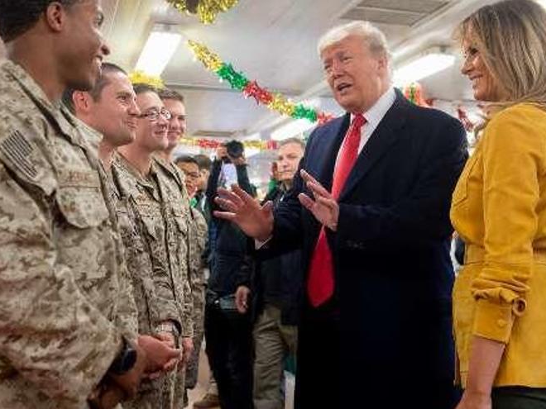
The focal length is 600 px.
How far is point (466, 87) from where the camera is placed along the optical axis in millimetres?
8755

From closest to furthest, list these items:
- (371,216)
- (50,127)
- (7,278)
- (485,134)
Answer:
(7,278)
(50,127)
(485,134)
(371,216)

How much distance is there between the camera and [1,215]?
0.97m

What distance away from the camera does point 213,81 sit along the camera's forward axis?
8513 millimetres

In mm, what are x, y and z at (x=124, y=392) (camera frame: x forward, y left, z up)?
(1190, 298, -378)

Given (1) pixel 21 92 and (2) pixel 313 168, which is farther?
(2) pixel 313 168

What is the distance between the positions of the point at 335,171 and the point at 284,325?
1.66 metres

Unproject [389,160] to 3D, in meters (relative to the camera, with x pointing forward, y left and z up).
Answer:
(1.88, -0.36, 0.14)

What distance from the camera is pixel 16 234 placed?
0.98 metres

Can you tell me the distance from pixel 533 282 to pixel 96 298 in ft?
3.02

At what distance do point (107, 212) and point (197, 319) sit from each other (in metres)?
1.99

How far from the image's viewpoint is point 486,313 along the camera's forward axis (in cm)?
128

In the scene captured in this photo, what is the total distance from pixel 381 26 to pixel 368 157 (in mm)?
4736

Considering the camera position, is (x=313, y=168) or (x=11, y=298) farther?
(x=313, y=168)

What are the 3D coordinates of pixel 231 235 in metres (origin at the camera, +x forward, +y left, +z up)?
(3.91, 0.27, -0.20)

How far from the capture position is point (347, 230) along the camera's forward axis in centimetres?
177

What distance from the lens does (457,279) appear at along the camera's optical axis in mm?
1479

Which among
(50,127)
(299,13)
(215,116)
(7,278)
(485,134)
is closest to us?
(7,278)

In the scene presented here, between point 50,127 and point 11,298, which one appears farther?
point 50,127

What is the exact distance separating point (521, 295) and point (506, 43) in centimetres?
59

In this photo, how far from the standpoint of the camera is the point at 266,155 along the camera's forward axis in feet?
51.3

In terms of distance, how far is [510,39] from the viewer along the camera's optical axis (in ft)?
4.70

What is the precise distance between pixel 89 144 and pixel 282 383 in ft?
9.15
